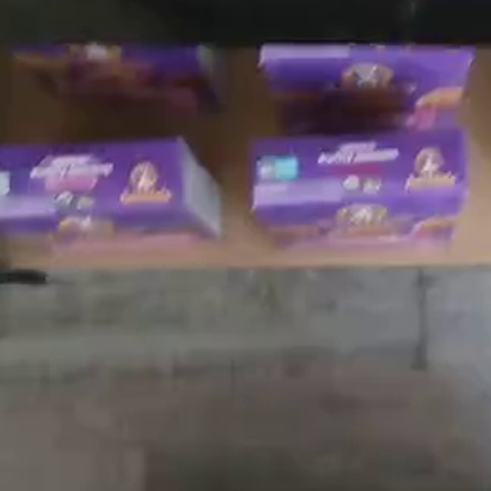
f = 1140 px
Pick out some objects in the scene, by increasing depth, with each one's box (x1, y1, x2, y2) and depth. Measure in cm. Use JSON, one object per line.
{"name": "purple snack box", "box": [252, 129, 468, 245], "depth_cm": 71.9}
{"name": "purple snack box", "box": [260, 45, 474, 135], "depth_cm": 79.2}
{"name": "purple snack box", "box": [15, 44, 220, 112], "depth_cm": 82.8}

